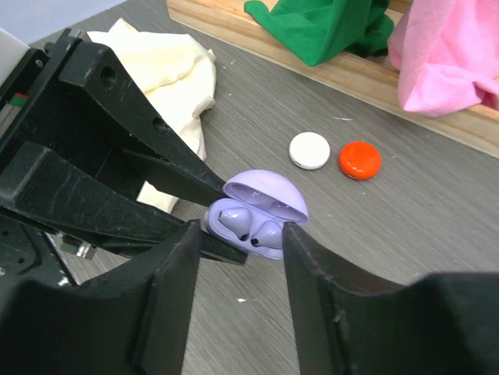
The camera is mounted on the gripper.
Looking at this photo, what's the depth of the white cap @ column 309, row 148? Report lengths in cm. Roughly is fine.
From where the picture was taken, the white cap @ column 309, row 148 is about 37 cm away.

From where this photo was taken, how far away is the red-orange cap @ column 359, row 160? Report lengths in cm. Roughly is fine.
The red-orange cap @ column 359, row 160 appears at a camera distance of 36 cm.

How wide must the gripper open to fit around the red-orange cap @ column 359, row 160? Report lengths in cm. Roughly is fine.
For the red-orange cap @ column 359, row 160, the width is 5 cm.

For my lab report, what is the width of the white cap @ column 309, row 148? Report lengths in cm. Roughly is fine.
The true width of the white cap @ column 309, row 148 is 5 cm.

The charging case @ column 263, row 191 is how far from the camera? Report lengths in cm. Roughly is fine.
The estimated depth of the charging case @ column 263, row 191 from the camera is 15 cm.

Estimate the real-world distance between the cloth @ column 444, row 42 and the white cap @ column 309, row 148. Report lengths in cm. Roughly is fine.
A straight line from the cloth @ column 444, row 42 to the white cap @ column 309, row 148 would be 22 cm long.

